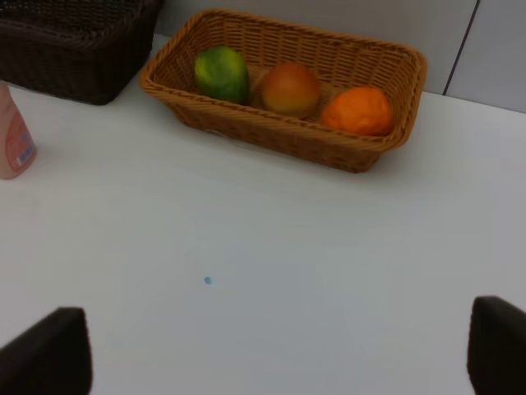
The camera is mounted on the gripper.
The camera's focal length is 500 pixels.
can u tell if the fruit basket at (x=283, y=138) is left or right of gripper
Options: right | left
right
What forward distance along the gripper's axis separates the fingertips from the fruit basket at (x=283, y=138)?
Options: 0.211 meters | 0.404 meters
0.404 meters
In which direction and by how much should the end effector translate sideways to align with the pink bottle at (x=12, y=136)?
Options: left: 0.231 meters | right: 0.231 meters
left: 0.231 meters
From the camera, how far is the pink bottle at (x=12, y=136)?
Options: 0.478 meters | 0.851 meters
0.478 meters
